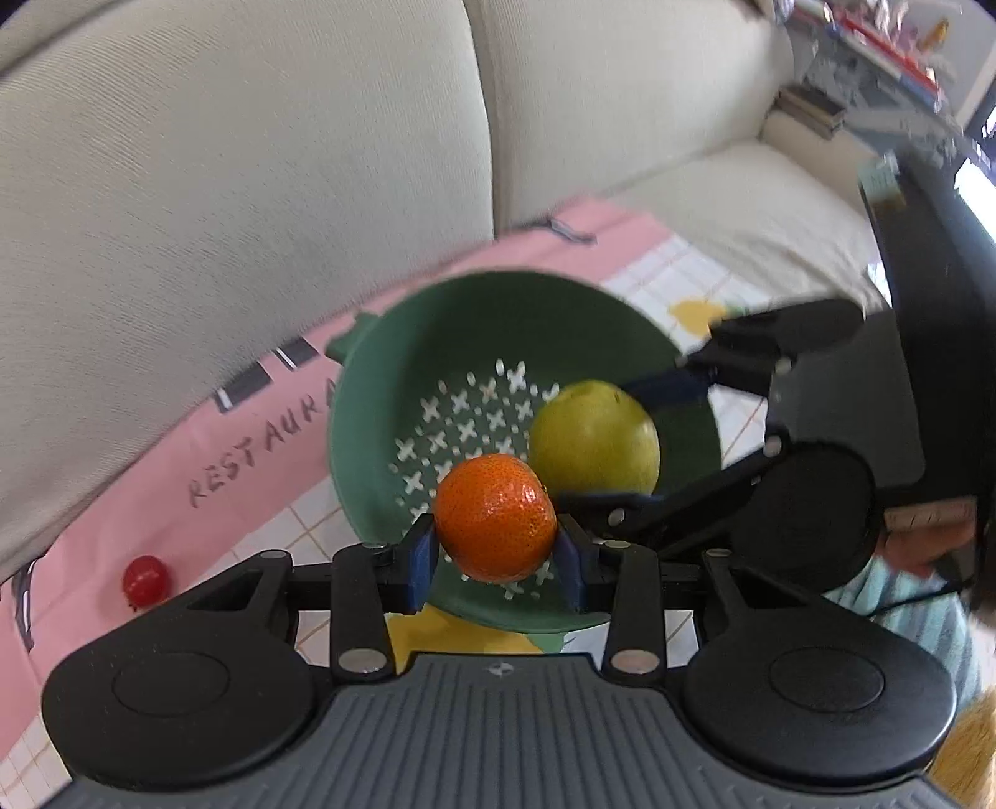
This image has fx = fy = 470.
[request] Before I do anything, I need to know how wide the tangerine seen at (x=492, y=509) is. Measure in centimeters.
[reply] approximately 3 cm
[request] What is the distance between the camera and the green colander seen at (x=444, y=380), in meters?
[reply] approximately 0.30 m
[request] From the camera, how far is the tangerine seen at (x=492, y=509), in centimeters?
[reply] approximately 12 cm
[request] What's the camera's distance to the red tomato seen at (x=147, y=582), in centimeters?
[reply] approximately 20 cm
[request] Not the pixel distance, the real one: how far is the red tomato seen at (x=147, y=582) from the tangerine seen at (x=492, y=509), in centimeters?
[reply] approximately 23 cm
